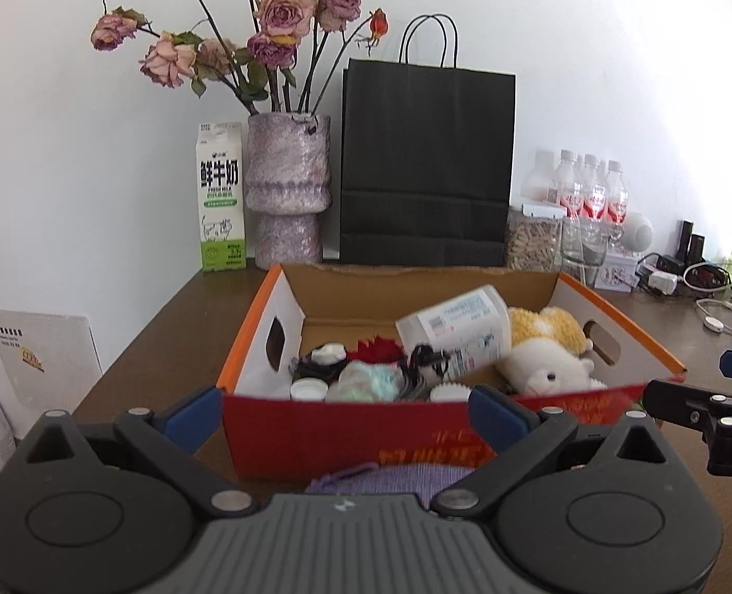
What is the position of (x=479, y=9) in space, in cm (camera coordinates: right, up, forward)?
(21.0, 51.1, 52.7)

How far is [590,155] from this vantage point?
60.9 cm

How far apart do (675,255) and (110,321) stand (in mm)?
1331

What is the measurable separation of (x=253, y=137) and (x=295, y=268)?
24.3 cm

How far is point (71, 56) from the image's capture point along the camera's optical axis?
19.50 inches

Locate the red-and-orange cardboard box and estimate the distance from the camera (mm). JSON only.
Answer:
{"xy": [349, 437], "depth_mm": 201}

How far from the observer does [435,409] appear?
19.5 cm

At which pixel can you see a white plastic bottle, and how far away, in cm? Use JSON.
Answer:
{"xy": [457, 332], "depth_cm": 27.6}

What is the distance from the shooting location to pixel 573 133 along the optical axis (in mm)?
617

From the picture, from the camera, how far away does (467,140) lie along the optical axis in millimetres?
520

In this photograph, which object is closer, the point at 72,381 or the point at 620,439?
the point at 620,439

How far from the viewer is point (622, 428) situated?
0.077 meters

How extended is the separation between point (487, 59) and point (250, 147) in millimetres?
438

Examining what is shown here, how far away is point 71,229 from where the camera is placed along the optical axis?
63.4 centimetres

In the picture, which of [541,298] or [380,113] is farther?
[380,113]

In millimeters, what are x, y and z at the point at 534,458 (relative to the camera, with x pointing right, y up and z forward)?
(37, -35, 72)

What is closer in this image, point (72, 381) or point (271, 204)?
point (271, 204)

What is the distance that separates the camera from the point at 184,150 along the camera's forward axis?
601 mm

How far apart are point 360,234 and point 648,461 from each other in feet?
1.694
